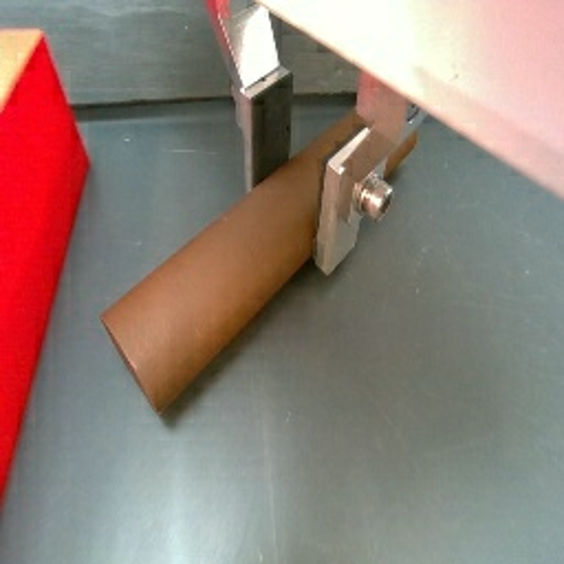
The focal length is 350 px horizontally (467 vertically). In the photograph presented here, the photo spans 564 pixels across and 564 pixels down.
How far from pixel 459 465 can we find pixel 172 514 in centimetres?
8.9

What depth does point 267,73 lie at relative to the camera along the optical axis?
0.14 meters

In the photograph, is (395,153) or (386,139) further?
(395,153)

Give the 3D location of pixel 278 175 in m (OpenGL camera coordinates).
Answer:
(0.001, 0.035, -0.147)

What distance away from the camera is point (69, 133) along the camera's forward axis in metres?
0.16

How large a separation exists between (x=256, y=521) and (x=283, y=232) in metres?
0.08

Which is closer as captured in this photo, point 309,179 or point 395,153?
point 309,179

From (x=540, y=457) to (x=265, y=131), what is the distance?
0.13m

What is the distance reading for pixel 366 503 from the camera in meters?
0.10

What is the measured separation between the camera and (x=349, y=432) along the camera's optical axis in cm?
11.3

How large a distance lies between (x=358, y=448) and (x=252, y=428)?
35 mm

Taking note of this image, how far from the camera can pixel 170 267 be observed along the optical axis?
4.75 inches

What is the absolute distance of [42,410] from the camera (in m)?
0.12

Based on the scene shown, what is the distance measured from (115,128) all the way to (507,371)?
0.689ft

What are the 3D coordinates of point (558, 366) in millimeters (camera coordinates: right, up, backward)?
(104, -23, -126)

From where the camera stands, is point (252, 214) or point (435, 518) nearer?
point (435, 518)

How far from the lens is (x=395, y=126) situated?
107 mm

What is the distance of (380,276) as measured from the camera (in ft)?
0.48

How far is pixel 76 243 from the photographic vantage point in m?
0.15

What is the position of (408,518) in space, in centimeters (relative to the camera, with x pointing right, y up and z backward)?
(3.9, -5.2, -10.1)

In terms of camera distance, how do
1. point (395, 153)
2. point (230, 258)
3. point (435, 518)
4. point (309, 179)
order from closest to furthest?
point (435, 518), point (230, 258), point (309, 179), point (395, 153)

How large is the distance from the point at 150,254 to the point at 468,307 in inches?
5.26

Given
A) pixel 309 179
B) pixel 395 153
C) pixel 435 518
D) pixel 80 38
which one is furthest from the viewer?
pixel 80 38
